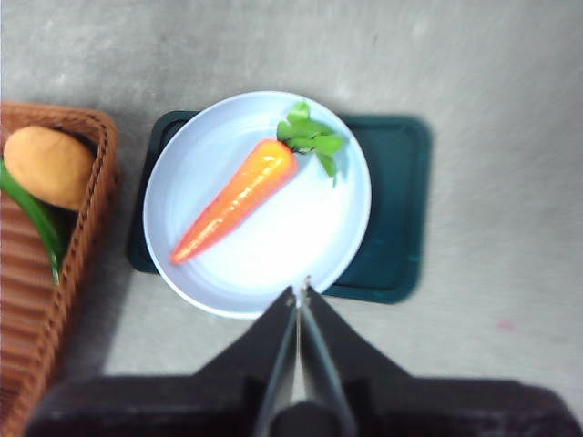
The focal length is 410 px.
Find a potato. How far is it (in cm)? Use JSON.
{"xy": [47, 161], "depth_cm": 34.7}
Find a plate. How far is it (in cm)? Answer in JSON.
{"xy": [306, 232], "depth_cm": 35.1}
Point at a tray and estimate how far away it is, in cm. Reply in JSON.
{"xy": [381, 273], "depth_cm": 33.5}
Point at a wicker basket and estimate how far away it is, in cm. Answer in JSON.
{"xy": [35, 309], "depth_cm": 38.7}
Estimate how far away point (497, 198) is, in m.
0.334
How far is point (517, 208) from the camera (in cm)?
32.9
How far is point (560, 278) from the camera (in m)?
0.311
